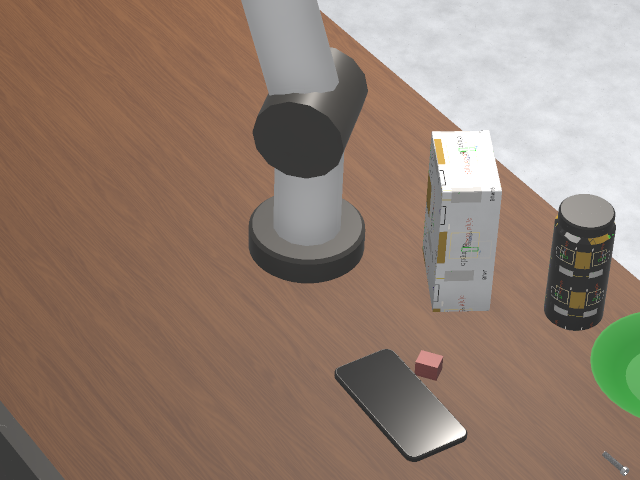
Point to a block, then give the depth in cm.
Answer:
(428,365), 237.5 cm

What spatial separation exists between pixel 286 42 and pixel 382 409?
1.288 ft

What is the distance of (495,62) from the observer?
4.179 meters

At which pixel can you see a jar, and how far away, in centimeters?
(580, 262), 238.1 centimeters

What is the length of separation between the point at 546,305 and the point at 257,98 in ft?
1.664

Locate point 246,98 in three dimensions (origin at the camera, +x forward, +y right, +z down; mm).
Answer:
(2757, -90, -173)

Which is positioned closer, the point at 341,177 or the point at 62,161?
the point at 341,177

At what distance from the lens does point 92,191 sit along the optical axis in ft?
8.564

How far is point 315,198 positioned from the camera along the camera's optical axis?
8.043 feet

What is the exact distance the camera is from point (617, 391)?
7.748 feet

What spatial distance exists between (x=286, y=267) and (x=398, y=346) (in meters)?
0.159

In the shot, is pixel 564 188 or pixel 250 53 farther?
pixel 564 188

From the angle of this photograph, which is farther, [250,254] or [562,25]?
[562,25]

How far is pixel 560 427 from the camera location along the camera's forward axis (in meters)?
2.337

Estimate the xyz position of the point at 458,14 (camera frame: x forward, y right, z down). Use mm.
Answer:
(4296, 264, -430)

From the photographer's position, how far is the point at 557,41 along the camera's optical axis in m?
4.237

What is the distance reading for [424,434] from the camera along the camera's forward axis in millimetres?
2311

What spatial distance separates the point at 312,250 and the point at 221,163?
226 mm

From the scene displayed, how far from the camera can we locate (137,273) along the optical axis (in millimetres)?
2502
